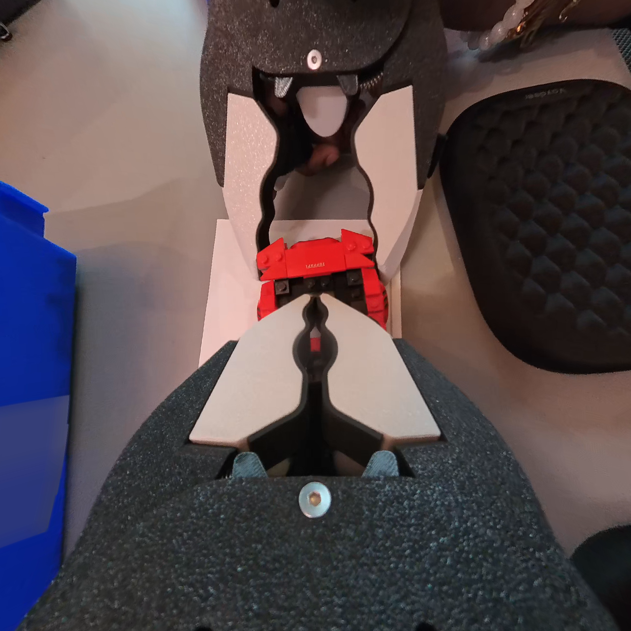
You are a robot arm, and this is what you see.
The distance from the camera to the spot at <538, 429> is fifteen centimetres.
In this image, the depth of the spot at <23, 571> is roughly thirteen centimetres.
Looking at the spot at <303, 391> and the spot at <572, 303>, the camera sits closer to the spot at <303, 391>.
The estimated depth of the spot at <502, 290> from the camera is fifteen centimetres.
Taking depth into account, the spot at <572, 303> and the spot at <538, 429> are seven centimetres apart.
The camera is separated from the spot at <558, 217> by fifteen centimetres.
